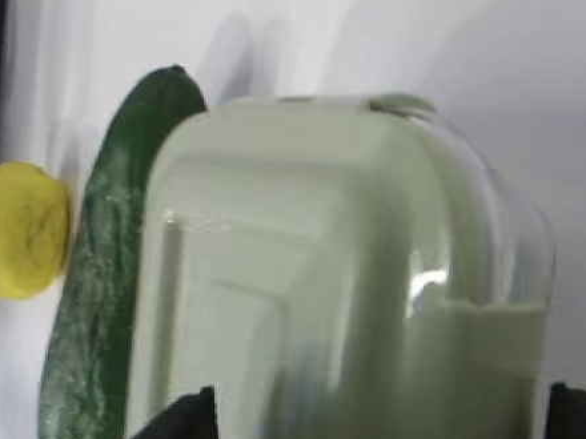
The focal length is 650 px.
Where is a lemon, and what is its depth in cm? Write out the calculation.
Pixel: (17, 217)
Endpoints: (9, 299), (23, 164)
Apparent size = sqrt((23 - 9)^2 + (299 - 164)^2) = 136 px
Actual size ≈ 6.7 cm
Distance = focal length * actual size / apparent size = 650 * 6.7 / 136 = 32.0 cm
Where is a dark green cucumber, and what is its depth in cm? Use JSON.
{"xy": [85, 367], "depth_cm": 24.3}
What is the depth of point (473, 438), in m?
0.11
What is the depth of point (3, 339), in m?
0.42
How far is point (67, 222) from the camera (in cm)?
33.7
